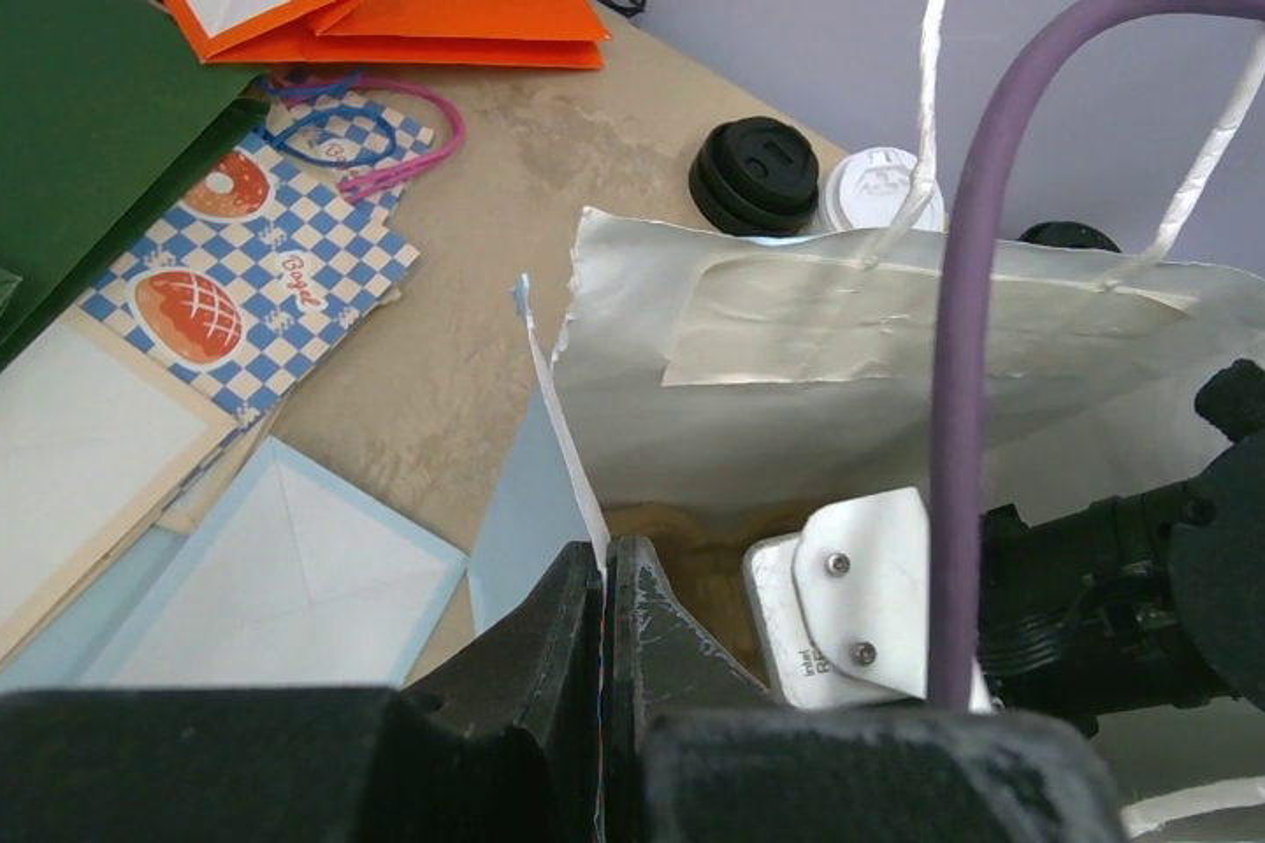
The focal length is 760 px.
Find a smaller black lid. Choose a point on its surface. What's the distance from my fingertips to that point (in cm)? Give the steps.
Where the fingertips would meet: pixel (611, 556), depth ≈ 14.8 cm
Smaller black lid: pixel (756, 167), depth ≈ 49.8 cm
Ahead = object depth - fingertip depth = 49.8 - 14.8 = 35.0 cm
Right of the fingertips ≈ 7.8 cm
Down from the fingertips ≈ -19.8 cm
Distance = sqrt(ahead^2 + right^2 + down^2) = sqrt(35.0^2 + 7.8^2 + (-19.8)^2) = 41.0 cm
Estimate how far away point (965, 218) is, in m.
0.111
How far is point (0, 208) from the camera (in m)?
0.325
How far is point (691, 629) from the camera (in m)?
0.096
